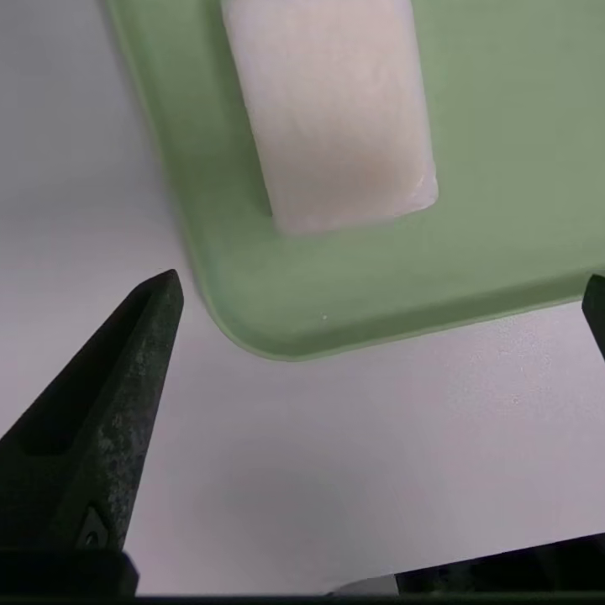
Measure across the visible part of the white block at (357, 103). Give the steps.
Actual span ≈ 5.9 cm
Endpoints: (249, 119), (424, 94)
Span in pixels = √((424 − 249)² + (119 − 94)²) = 177 px
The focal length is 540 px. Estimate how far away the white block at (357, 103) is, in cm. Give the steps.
Depth = focal length × actual span / span in pixels = 540 × 5.9 / 177 = 18.0 cm
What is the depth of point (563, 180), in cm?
21.6
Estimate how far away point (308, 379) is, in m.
0.24
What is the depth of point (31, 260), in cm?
22.2
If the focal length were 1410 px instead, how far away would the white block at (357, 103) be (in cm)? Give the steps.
Depth = focal length × actual span / span in pixels = 1410 × 5.9 / 177 = 47.0 cm
